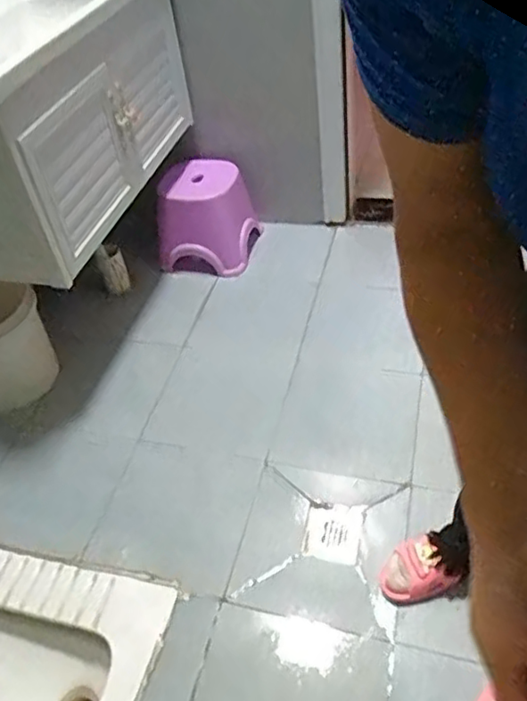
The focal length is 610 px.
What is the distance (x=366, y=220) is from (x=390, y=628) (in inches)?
46.68

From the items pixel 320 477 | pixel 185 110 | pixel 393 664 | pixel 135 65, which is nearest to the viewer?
pixel 393 664

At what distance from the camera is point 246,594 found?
1.147 meters

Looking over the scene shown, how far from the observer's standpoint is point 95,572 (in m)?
1.203

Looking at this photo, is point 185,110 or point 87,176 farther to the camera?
point 185,110

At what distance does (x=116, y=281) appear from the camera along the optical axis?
1.759 m

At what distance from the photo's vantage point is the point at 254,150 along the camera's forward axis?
1965 millimetres

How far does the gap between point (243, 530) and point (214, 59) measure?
135.9 centimetres

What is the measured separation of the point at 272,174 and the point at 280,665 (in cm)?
146.0

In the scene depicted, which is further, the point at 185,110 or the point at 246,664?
the point at 185,110

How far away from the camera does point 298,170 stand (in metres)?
2.068

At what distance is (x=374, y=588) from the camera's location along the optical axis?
3.737ft

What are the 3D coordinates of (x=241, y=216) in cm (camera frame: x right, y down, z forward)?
(-7.1, -42.3, 191.2)

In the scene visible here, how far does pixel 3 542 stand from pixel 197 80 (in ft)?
4.397

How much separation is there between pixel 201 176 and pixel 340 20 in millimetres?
570

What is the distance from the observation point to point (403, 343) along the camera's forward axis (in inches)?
60.94

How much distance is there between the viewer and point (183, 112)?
5.699ft

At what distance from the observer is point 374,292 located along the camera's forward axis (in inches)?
66.29

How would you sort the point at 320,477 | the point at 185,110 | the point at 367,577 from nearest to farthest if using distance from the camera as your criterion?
the point at 367,577 < the point at 320,477 < the point at 185,110

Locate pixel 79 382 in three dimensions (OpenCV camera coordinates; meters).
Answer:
(-0.511, 0.087, 1.695)

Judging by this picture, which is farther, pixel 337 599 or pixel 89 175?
pixel 89 175

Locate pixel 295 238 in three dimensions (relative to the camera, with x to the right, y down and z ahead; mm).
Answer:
(107, -378, 2040)

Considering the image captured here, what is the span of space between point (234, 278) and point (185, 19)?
752mm
